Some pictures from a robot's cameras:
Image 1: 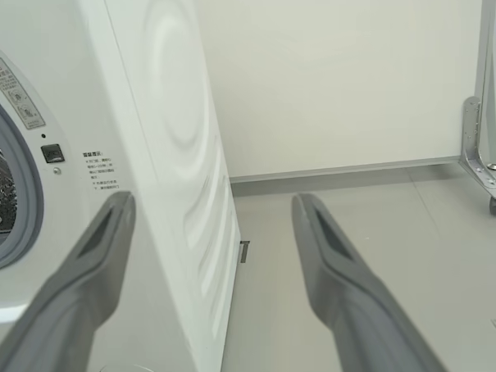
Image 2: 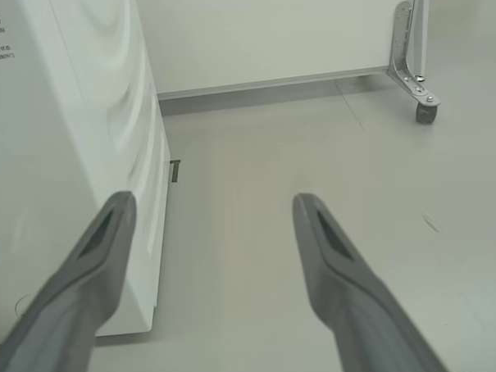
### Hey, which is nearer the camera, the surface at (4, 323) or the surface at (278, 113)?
the surface at (4, 323)

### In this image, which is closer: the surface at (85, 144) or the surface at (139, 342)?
the surface at (85, 144)

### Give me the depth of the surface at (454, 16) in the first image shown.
roughly 85.4 centimeters

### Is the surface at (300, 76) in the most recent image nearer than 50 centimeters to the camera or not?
no

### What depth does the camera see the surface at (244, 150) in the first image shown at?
roughly 104.7 centimeters

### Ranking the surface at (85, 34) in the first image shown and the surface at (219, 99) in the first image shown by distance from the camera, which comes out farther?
the surface at (219, 99) in the first image shown

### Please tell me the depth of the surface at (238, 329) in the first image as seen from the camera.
roughly 75.6 centimeters

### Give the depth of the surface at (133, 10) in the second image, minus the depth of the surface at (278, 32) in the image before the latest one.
-27.6 centimeters

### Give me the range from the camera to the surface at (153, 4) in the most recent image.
roughly 81.8 centimeters

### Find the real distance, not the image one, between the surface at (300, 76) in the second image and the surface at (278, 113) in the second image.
roughly 10.1 centimeters

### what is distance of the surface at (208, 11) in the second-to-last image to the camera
roughly 86.5 centimeters

